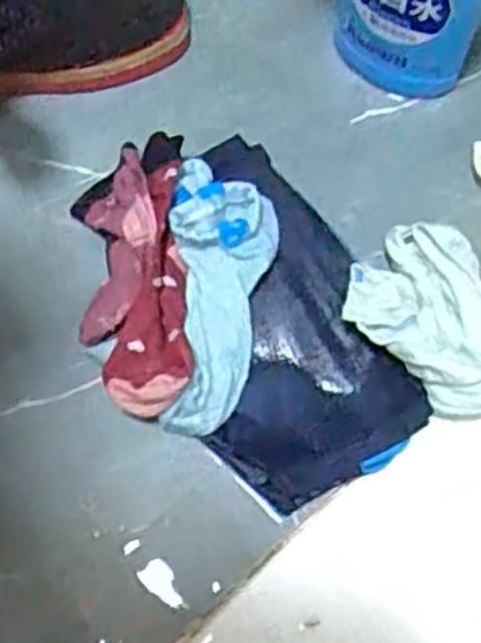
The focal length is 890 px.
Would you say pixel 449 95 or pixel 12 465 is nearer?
pixel 12 465

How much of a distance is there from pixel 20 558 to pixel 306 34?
392mm

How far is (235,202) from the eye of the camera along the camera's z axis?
538 mm

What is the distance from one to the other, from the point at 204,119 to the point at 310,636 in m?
0.331

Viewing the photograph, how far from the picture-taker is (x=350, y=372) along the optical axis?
0.528 meters

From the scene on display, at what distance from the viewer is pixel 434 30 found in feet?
1.754

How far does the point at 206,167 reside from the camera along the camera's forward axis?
53.6 centimetres

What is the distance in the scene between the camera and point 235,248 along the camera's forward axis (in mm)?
526

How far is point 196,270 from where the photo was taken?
52.9 cm

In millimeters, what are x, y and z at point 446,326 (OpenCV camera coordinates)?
(117, 3, 517)

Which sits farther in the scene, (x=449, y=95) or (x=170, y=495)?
(x=449, y=95)

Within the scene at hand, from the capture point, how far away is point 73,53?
588mm

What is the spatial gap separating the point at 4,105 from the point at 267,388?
261 millimetres

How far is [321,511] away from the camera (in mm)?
508

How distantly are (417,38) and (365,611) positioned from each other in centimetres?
33.5

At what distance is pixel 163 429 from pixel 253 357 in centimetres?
6.7

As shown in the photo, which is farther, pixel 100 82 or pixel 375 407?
pixel 100 82

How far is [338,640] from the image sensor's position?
1.608ft

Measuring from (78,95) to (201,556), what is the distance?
12.29 inches

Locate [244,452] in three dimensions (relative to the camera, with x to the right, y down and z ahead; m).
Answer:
(0.002, 0.075, 0.516)

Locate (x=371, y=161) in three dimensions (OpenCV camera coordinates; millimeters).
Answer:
(86, -107, 594)
